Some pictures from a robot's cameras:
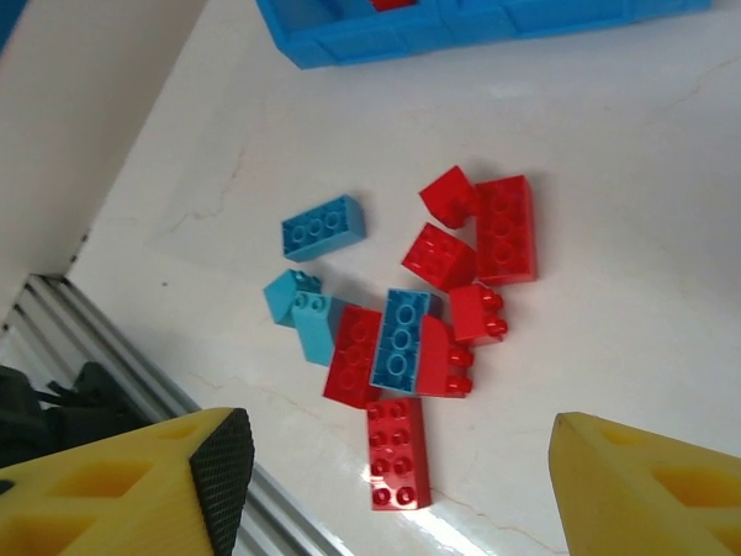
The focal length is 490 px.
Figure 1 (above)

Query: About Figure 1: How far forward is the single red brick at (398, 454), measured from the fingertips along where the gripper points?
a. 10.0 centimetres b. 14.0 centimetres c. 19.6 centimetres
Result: b. 14.0 centimetres
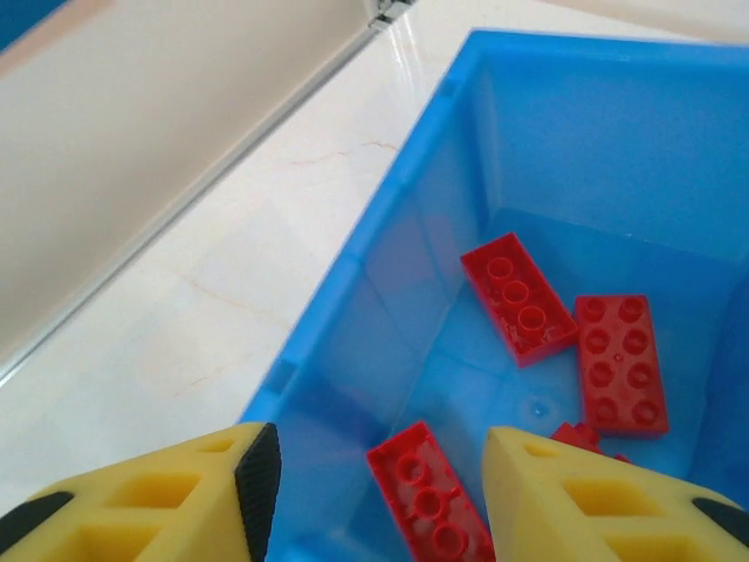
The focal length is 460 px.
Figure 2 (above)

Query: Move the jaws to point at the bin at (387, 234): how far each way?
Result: right: 0.3 centimetres, up: 1.0 centimetres
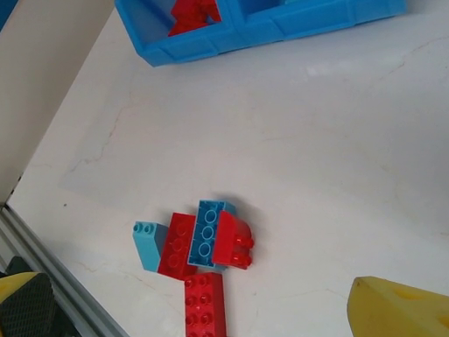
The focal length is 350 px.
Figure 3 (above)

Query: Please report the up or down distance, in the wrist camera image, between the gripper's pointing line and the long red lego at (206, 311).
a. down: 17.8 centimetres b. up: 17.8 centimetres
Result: a. down: 17.8 centimetres
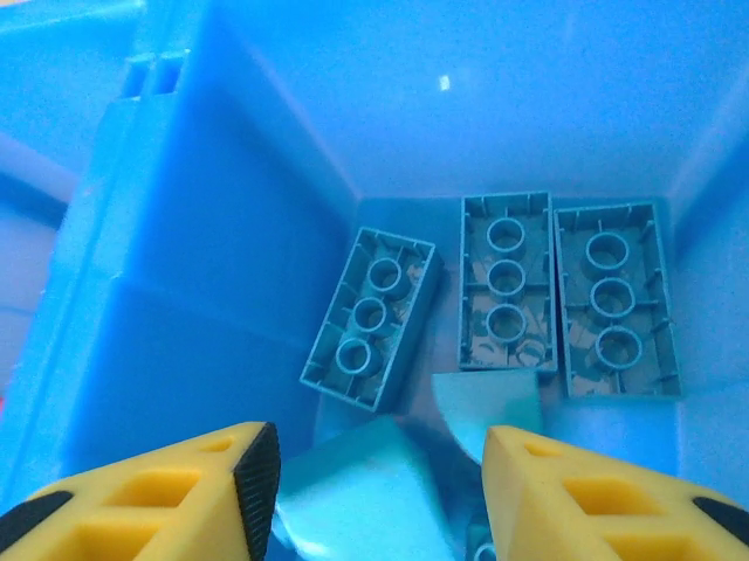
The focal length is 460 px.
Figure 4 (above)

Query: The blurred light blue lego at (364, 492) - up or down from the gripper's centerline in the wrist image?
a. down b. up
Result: a. down
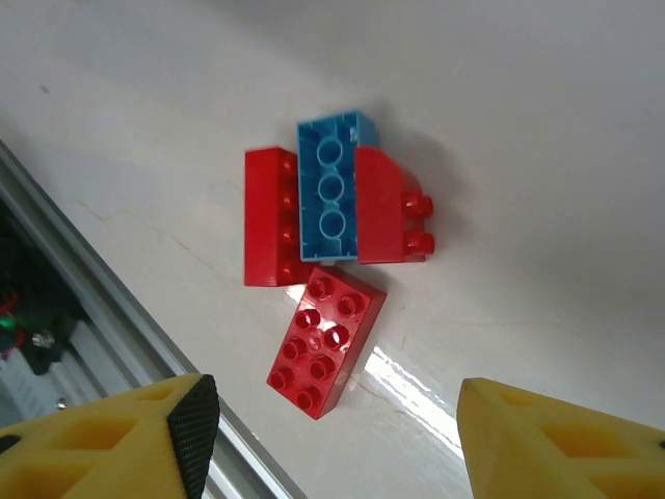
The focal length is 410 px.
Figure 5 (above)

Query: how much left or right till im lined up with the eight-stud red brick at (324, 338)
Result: left: 0.5 centimetres
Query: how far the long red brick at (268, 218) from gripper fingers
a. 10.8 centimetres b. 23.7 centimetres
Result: a. 10.8 centimetres
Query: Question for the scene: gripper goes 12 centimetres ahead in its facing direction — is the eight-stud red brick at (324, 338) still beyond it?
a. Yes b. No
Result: b. No
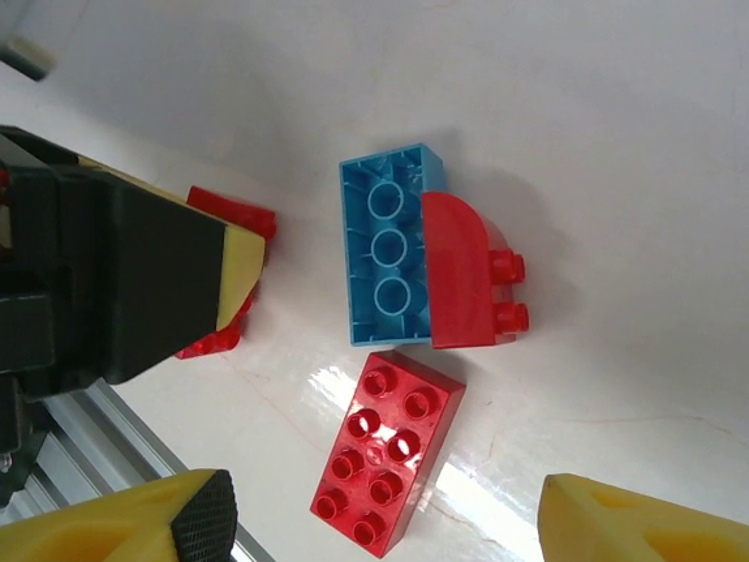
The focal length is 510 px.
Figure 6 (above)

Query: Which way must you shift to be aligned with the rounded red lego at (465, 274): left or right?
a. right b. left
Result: a. right
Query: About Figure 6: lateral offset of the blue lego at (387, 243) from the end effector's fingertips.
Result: right: 0.1 centimetres
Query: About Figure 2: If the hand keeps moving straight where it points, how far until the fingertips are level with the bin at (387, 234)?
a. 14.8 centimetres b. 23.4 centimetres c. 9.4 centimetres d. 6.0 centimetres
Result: c. 9.4 centimetres
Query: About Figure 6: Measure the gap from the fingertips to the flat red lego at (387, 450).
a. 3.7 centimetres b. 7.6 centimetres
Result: b. 7.6 centimetres
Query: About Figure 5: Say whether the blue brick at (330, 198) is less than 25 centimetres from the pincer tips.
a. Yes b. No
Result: a. Yes
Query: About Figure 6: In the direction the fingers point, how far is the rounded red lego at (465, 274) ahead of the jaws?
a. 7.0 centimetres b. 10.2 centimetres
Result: a. 7.0 centimetres
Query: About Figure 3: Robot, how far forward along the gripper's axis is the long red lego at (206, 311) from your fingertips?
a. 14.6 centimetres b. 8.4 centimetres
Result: a. 14.6 centimetres
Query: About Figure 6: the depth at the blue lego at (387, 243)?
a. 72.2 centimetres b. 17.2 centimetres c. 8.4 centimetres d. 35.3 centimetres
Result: b. 17.2 centimetres
